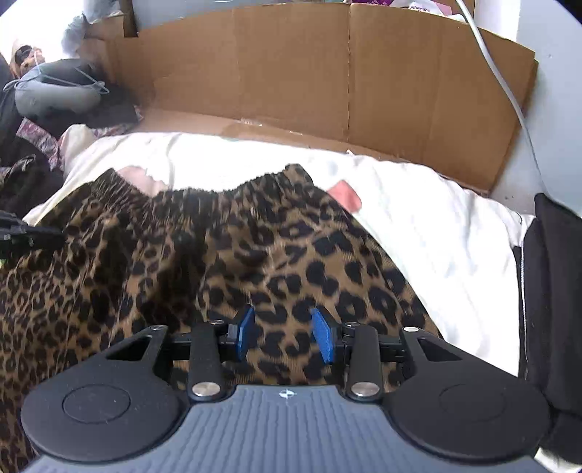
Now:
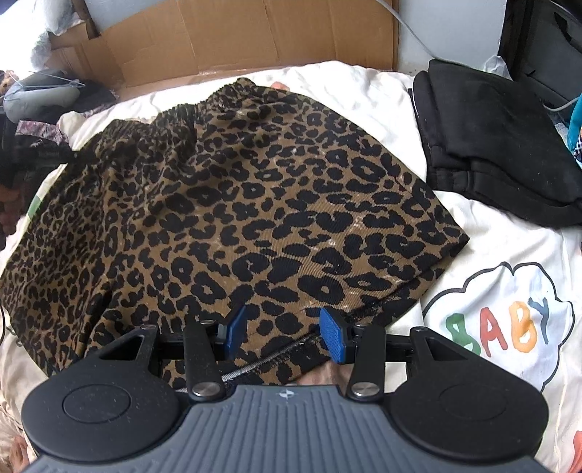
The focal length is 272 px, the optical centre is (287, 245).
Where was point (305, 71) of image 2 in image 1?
[384, 171]
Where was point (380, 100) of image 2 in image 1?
[480, 262]
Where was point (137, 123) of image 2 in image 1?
[133, 192]
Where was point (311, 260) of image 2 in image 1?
out of view
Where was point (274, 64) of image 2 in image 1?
[340, 138]
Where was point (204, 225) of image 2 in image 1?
hidden
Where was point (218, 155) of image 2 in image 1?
hidden
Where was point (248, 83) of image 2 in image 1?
[301, 179]
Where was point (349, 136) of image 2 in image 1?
hidden
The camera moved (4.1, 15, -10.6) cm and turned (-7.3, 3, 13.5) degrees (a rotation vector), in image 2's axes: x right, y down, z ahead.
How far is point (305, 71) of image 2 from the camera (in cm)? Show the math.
Same point in image 1: (384, 171)
Lens distortion: too large to triangulate
Depth ≈ 39.4 cm
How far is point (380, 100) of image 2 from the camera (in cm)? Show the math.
Same point in image 1: (480, 262)
Lens distortion: too large to triangulate
Depth ≈ 32.8 cm
